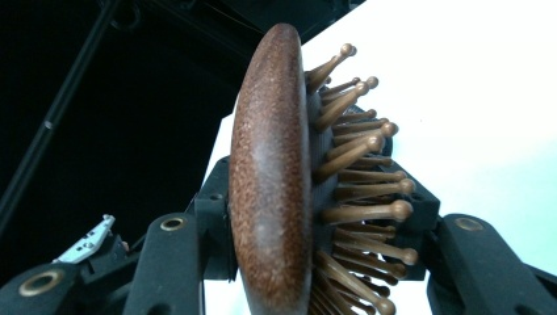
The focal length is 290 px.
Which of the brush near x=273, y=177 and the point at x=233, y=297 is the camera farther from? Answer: The point at x=233, y=297
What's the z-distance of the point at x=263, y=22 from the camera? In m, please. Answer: 1.623 metres
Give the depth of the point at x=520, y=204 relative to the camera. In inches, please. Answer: 7.0 inches
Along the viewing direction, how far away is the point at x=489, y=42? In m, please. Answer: 0.229 metres
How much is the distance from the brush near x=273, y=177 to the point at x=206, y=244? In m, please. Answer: 0.032 metres
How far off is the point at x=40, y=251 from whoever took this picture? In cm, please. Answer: 103.2 centimetres
